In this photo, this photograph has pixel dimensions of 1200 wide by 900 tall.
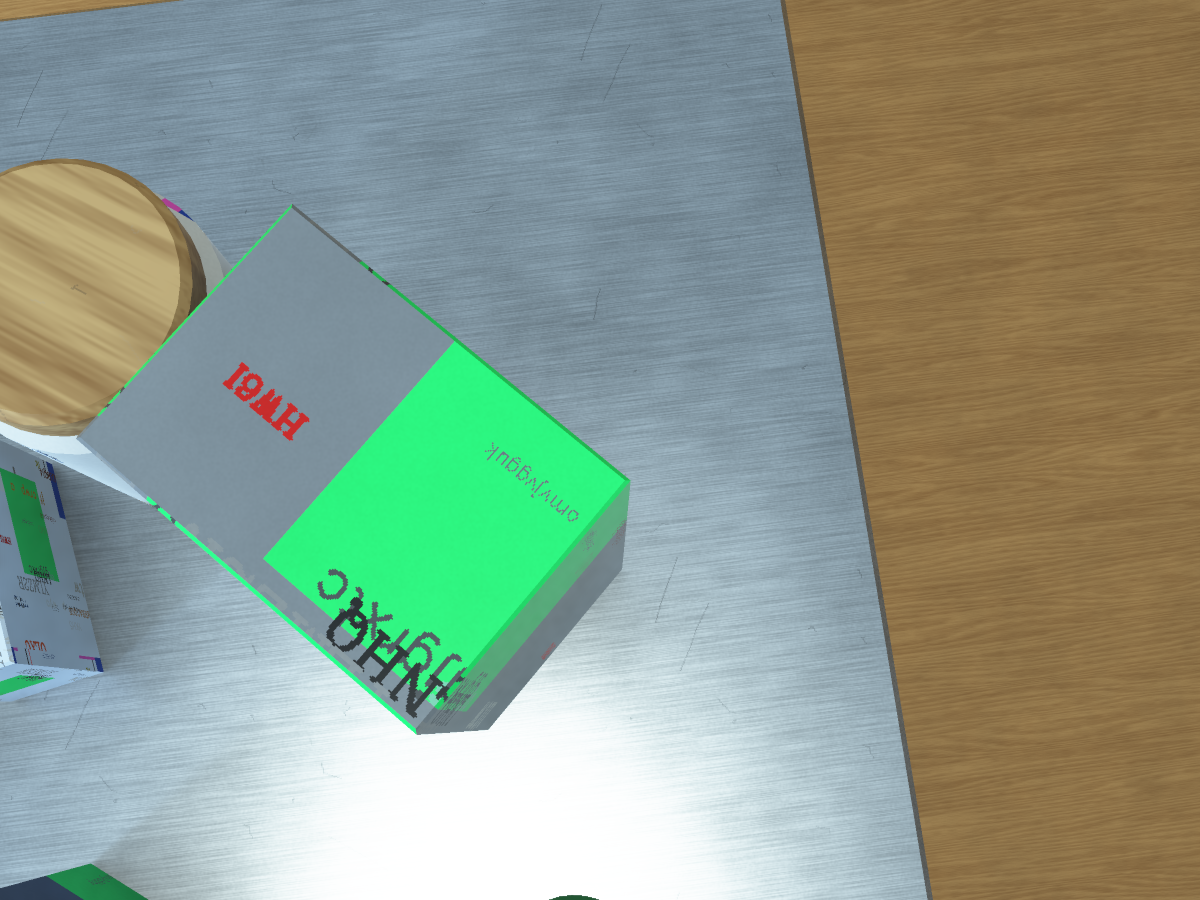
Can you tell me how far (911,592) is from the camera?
1076 millimetres

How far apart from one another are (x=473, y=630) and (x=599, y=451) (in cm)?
17.2

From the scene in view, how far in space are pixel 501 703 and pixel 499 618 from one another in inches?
5.03

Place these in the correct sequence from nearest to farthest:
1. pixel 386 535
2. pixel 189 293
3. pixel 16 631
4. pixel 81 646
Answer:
pixel 386 535, pixel 189 293, pixel 16 631, pixel 81 646

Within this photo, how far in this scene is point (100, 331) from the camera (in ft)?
0.952

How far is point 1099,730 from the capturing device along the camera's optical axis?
1.055 metres

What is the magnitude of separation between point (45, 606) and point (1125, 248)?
0.967 meters

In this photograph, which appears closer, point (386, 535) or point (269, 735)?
point (386, 535)

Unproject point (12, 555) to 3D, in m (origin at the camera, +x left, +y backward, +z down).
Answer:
(0.157, -0.371, 0.028)

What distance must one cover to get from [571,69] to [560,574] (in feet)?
0.753

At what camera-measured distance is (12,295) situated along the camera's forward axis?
11.49 inches

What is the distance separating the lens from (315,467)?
0.866 ft

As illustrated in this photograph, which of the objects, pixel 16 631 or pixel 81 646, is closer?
pixel 16 631

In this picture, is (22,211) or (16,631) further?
(16,631)

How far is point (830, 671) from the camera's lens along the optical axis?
41.2 centimetres

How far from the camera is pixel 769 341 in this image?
43.2cm

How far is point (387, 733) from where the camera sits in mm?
410

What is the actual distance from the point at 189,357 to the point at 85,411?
35mm

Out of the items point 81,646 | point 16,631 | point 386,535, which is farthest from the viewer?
point 81,646

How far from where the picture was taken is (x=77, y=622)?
1.325 feet

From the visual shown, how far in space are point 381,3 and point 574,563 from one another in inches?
9.85

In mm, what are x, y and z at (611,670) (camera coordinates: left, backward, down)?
(-3, -413, 66)

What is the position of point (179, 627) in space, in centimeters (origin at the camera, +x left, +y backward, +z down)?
(12.6, -41.6, 5.3)
